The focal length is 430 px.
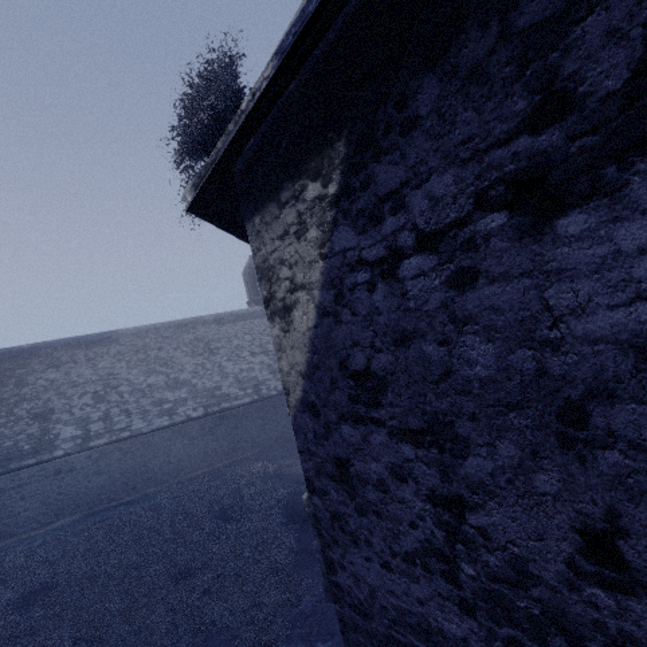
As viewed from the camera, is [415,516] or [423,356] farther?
[415,516]

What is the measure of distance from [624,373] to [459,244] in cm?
108

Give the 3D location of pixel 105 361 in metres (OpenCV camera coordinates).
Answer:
(-13.05, 2.33, 24.61)

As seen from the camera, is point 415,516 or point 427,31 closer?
point 427,31

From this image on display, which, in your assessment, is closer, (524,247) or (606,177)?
(606,177)

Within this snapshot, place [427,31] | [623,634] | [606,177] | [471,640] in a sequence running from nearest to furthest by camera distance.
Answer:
[606,177], [623,634], [427,31], [471,640]

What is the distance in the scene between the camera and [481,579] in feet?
9.51

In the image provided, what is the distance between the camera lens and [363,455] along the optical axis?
379 centimetres

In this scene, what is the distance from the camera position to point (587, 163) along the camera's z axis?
2.05m

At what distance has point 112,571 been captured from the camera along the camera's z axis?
11.4 m

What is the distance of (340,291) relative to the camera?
3.68 meters

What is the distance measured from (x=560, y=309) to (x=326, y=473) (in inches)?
115

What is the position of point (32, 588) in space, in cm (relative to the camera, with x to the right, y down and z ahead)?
(-853, 777, 1145)

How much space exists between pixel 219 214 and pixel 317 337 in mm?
2462

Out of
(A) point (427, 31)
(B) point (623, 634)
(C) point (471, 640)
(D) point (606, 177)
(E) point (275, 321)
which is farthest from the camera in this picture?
(E) point (275, 321)

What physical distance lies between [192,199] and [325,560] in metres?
4.27

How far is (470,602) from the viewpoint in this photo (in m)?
3.01

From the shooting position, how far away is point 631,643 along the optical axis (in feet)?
7.13

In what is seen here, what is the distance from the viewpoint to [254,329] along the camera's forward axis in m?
30.7

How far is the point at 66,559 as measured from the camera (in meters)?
12.7

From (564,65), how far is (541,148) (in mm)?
332

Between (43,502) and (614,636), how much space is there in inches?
892

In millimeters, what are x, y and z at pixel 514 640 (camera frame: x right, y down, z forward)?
(1241, 2078, 2745)
